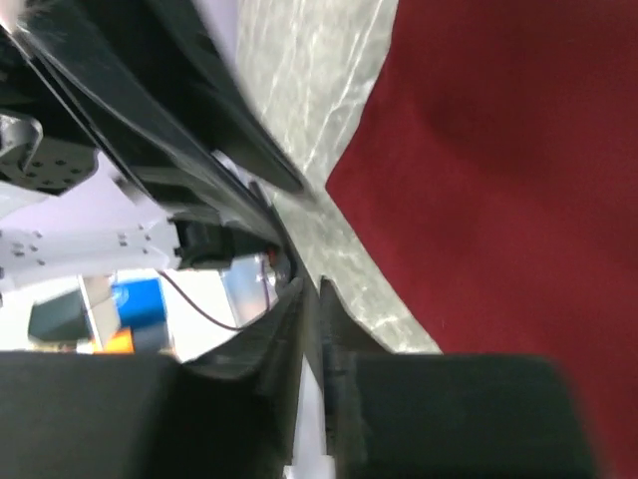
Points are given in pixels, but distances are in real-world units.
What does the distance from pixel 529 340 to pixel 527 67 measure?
130 mm

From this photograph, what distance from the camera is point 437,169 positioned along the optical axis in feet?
0.762

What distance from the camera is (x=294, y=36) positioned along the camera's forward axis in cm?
42.5

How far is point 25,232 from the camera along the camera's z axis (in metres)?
0.437

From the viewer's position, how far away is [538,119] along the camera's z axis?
171mm

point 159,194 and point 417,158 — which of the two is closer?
point 159,194

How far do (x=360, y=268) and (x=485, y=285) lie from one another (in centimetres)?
17.5

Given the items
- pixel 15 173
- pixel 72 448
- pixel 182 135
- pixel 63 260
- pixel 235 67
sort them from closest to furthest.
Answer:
1. pixel 72 448
2. pixel 182 135
3. pixel 15 173
4. pixel 63 260
5. pixel 235 67

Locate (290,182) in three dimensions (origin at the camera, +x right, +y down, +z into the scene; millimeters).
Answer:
(-17, -25, 179)

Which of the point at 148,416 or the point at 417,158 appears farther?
the point at 417,158

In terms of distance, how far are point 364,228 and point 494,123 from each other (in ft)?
0.486

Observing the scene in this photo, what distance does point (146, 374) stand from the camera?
3.3 centimetres

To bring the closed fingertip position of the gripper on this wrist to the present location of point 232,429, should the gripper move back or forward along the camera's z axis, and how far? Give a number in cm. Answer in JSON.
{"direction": "back", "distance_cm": 9.3}

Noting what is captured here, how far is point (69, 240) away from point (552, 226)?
49.7cm

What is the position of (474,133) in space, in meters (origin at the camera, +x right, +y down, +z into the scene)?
(0.077, -0.054, 0.204)

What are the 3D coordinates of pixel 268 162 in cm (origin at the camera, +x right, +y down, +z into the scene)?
(-2.7, -3.4, 17.9)

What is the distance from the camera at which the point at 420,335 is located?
0.311 metres

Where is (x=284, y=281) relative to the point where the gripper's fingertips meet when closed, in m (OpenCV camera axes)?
(-0.057, 0.046, 0.423)

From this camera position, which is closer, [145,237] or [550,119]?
[550,119]

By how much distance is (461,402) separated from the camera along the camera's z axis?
3.1 centimetres

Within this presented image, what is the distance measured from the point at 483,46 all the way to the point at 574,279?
118 mm

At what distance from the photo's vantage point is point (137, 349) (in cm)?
240.2

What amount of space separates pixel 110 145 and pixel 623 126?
21.7 cm

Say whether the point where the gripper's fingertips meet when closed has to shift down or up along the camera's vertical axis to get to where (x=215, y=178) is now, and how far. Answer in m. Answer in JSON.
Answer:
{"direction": "up", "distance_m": 0.044}

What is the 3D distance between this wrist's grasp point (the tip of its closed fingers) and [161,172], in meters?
0.103

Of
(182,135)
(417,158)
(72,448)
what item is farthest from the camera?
(417,158)

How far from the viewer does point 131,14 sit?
163mm
